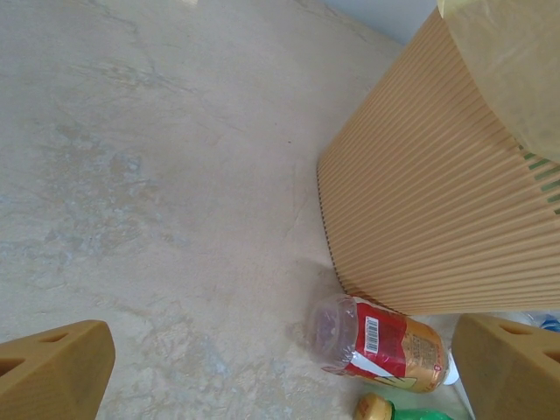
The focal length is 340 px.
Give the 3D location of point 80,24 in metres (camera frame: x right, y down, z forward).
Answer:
(-0.190, -0.177, 0.327)

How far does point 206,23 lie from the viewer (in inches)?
15.36

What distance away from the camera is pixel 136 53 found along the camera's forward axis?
1.112 feet

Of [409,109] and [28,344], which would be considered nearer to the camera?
[28,344]

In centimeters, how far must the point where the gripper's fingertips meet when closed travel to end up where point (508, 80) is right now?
14.2

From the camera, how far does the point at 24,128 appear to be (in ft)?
0.893

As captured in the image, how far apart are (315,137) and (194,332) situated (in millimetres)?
240

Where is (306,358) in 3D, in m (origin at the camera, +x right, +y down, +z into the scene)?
(0.026, 0.128, 0.288)

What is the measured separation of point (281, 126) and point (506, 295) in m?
0.260

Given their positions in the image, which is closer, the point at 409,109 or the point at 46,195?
the point at 409,109

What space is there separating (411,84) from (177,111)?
21.5cm

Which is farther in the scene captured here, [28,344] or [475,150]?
[475,150]

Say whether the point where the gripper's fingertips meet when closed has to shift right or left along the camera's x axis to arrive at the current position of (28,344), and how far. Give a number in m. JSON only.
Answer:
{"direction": "left", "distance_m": 0.058}

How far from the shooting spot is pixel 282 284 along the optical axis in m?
0.304

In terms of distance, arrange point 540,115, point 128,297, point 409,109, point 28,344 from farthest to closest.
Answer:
point 128,297
point 409,109
point 540,115
point 28,344

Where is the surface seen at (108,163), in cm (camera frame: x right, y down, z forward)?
(-14.3, -3.8, 28.7)

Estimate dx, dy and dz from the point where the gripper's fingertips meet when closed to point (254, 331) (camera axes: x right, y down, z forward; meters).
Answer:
(-0.019, 0.067, 0.186)

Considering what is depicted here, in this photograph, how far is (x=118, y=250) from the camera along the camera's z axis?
0.264m

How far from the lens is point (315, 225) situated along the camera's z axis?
0.341m

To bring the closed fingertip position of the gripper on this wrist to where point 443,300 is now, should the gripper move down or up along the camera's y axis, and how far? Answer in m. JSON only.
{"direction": "down", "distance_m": 0.031}

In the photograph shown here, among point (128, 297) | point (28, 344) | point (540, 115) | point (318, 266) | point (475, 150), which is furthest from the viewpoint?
point (318, 266)

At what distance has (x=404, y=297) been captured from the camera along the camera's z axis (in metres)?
0.263

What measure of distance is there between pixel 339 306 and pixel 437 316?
0.148 m

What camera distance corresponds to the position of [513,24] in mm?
141

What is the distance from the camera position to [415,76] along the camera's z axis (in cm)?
22.1

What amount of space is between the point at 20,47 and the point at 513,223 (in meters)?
0.395

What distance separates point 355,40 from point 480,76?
376mm
